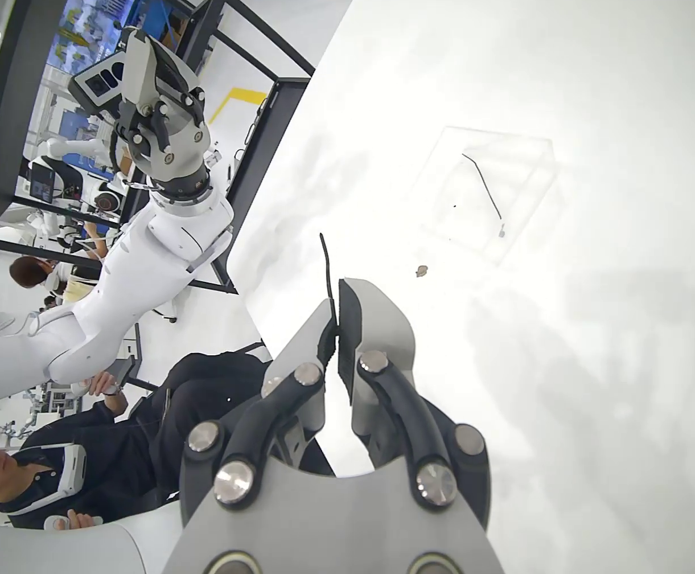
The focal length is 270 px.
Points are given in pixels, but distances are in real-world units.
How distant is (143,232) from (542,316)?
0.482 metres

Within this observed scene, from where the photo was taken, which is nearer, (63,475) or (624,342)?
(624,342)

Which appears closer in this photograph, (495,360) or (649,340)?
(649,340)

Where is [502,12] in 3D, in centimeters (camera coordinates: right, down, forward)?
(16.6, -29.4, 27.1)

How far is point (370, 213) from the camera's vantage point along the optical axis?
1.139 ft

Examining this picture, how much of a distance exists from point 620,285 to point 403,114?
291 millimetres

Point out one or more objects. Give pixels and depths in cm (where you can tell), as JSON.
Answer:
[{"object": "bent black strip", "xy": [485, 183], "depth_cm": 25.6}, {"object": "thin black plastic strip", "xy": [328, 261]}, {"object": "clear square plastic sheet", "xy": [518, 171]}]

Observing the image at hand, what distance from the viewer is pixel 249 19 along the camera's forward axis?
68.0 cm

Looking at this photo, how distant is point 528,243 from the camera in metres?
0.224

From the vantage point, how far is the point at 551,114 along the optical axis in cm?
22.6

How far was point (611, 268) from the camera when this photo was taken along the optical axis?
0.607 feet

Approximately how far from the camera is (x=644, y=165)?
179 mm

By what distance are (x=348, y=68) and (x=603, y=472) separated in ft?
1.888

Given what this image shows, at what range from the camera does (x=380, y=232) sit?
0.331 metres

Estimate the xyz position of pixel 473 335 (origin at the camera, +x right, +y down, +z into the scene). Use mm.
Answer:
(108, 45, 240)

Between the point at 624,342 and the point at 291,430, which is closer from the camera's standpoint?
the point at 291,430

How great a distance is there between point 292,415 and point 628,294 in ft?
0.750

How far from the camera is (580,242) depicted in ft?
0.656
